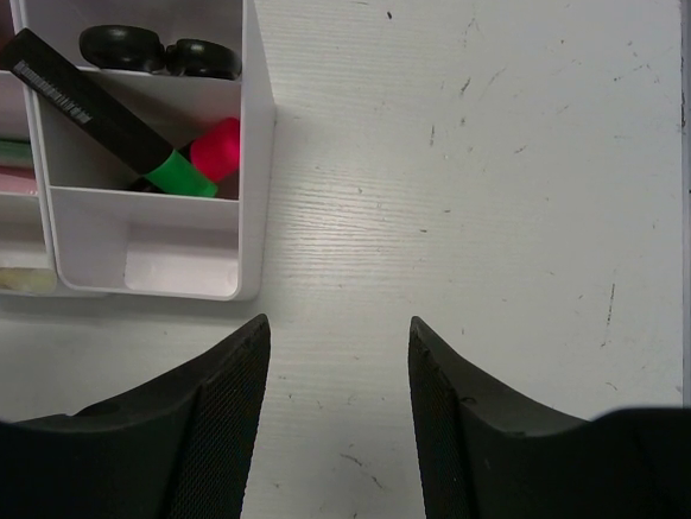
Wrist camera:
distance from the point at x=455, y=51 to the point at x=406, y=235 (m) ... 0.14
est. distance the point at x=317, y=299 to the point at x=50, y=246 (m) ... 0.16
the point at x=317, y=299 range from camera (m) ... 0.32
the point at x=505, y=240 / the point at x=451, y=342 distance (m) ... 0.08
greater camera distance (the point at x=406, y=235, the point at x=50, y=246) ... point at x=406, y=235
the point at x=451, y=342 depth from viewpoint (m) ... 0.32
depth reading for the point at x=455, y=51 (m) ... 0.34
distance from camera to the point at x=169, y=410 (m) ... 0.08
